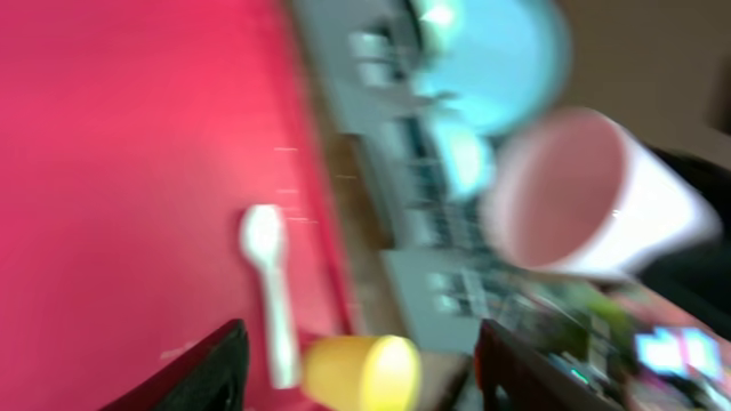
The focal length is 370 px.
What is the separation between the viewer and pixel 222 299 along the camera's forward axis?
0.923ft

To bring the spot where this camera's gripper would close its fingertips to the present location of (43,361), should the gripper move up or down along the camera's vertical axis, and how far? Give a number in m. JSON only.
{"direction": "down", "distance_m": 0.049}

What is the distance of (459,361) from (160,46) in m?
0.591

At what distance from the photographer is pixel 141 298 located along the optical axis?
0.778 feet

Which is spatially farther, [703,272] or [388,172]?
[388,172]

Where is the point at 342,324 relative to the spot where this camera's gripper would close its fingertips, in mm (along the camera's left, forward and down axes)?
(24, 288, 88)

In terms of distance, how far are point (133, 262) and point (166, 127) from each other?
9.5 centimetres

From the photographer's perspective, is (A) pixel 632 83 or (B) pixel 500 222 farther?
(A) pixel 632 83

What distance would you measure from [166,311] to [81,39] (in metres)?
0.179

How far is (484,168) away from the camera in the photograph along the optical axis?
400 millimetres

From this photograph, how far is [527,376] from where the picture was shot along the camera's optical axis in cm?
6.8

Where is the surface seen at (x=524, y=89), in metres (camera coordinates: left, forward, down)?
(-0.203, 0.471, -0.150)

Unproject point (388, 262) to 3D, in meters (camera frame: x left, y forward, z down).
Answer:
(-0.029, 0.467, 0.069)

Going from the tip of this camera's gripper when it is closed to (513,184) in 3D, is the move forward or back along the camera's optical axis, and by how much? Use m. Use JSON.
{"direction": "forward", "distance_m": 0.106}

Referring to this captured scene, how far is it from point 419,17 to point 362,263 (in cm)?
26.3

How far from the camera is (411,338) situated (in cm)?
50.0

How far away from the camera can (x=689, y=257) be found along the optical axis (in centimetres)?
16.7

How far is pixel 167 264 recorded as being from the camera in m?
0.252

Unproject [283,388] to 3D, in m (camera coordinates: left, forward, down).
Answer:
(0.071, 0.318, 0.157)

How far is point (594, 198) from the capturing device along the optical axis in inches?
6.34

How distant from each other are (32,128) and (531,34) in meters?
0.495

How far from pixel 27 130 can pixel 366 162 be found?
0.309 metres

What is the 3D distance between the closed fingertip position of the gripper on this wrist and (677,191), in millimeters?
167

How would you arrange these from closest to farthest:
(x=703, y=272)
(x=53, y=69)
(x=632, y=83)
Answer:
(x=703, y=272) < (x=53, y=69) < (x=632, y=83)

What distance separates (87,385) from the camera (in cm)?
21.0

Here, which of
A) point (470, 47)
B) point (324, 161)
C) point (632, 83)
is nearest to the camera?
point (324, 161)

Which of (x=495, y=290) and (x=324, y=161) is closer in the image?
(x=324, y=161)
